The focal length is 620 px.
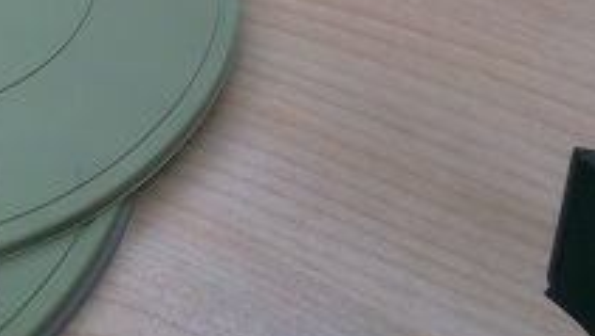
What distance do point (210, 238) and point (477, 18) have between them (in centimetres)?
10.4

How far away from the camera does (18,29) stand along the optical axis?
0.510 feet

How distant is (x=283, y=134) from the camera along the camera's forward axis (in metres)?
0.16

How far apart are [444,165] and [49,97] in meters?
0.10

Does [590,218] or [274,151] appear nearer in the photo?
[590,218]

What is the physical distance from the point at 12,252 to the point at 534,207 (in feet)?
0.40

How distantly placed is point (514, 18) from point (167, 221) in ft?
0.39

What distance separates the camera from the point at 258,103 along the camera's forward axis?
16.3 cm

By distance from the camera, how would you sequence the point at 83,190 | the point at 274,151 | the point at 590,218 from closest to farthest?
the point at 590,218 → the point at 83,190 → the point at 274,151

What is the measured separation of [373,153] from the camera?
158 millimetres

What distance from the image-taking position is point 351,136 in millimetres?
160

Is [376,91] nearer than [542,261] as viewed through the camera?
No

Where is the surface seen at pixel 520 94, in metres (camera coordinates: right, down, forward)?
(0.059, -0.020, 0.173)

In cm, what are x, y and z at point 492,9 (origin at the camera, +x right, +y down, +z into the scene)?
(5.7, -4.7, 18.8)

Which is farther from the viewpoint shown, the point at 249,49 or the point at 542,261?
the point at 249,49

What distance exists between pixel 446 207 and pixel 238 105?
0.06 metres

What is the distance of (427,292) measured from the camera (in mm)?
141

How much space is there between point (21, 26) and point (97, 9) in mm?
21

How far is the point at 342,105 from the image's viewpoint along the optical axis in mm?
165

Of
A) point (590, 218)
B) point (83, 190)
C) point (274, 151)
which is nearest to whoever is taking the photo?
point (590, 218)

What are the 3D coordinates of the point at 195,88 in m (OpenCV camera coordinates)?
(-0.025, -0.020, 0.150)

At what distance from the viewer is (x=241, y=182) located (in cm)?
15.0

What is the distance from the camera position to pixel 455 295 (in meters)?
0.14
